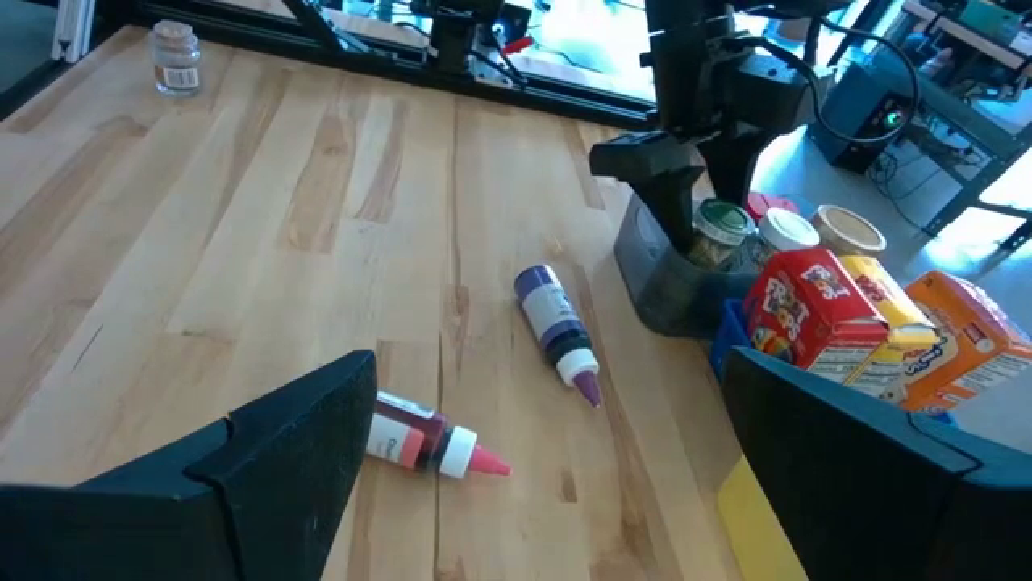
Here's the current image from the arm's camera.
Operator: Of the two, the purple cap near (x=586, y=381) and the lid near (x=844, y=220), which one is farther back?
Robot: the lid
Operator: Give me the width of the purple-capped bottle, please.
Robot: 0.033 metres
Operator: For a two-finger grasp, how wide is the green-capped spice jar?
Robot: 0.054 metres
